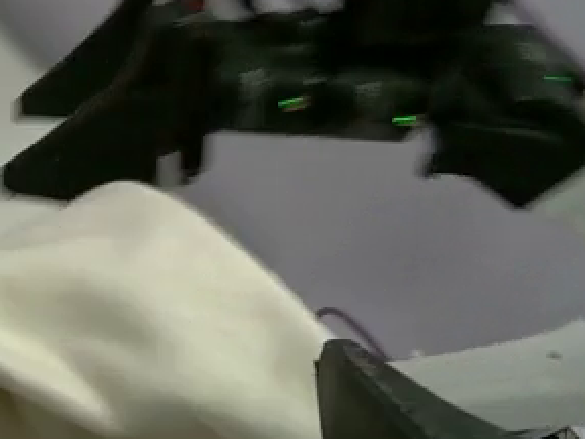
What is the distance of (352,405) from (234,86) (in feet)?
0.807

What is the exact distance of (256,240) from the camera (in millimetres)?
917

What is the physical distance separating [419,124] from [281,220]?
19.78 inches

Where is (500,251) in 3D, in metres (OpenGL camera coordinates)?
(0.207, -0.034, -0.866)

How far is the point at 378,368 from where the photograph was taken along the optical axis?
127 millimetres

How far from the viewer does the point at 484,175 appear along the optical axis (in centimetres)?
41.1

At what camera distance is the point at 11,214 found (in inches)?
26.91

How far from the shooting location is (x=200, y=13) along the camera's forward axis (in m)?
0.354

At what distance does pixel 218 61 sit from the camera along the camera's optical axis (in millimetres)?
353

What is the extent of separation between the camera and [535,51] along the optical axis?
1.312 ft

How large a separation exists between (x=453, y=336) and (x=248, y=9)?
63.2cm

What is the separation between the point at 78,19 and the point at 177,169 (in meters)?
0.500

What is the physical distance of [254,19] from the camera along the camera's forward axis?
36.9 cm

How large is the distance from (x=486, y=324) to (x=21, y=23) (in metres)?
0.598

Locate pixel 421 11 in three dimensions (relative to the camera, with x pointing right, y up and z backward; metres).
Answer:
(0.055, 0.091, -0.373)

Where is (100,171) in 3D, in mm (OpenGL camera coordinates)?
(-90, 23, -370)

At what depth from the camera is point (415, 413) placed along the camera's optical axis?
0.349ft
